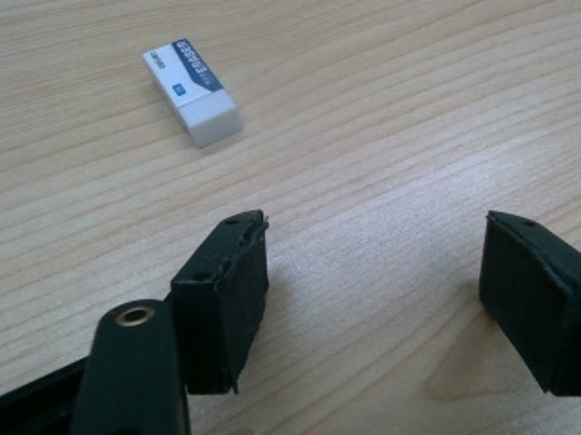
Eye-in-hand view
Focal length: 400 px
[INFO] the white eraser seen at column 204, row 104 observed depth: 0.127 m.
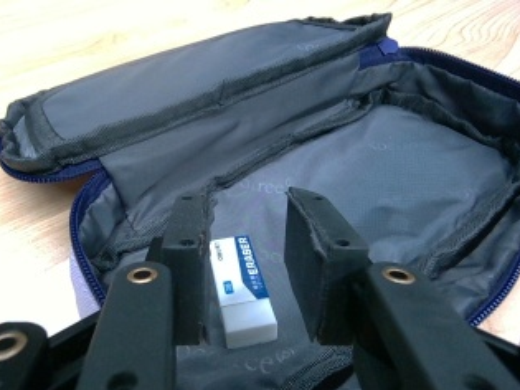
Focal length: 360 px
[INFO] the white eraser seen at column 248, row 316 observed depth: 0.124 m.
